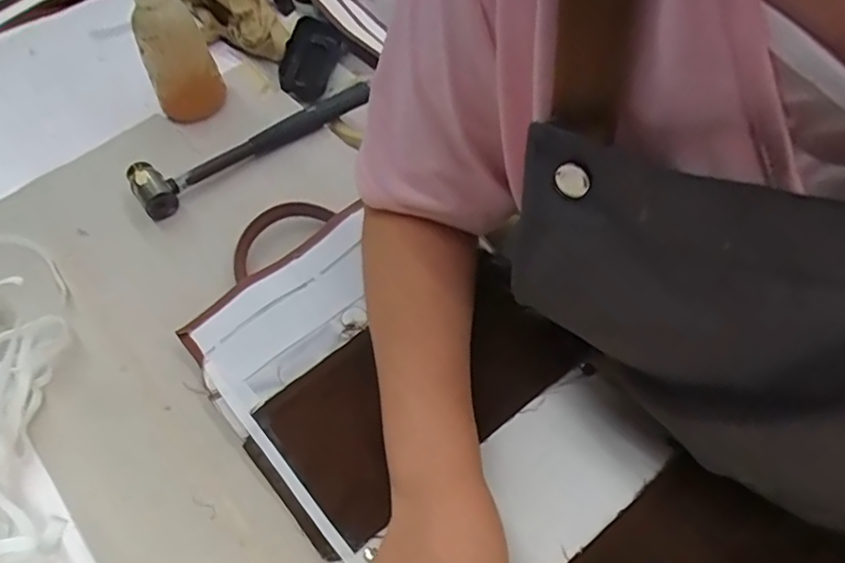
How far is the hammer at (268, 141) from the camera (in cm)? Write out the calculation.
Edges: (130, 188), (368, 101)
Real size across the line of sight ≈ 23.9 cm
Size in pixels = √((368 − 130)² + (188 − 101)²) = 253 px
Focal length ≈ 590 px
Depth = focal length × real size / size in pixels = 590 × 23.9 / 253 = 55.7 cm
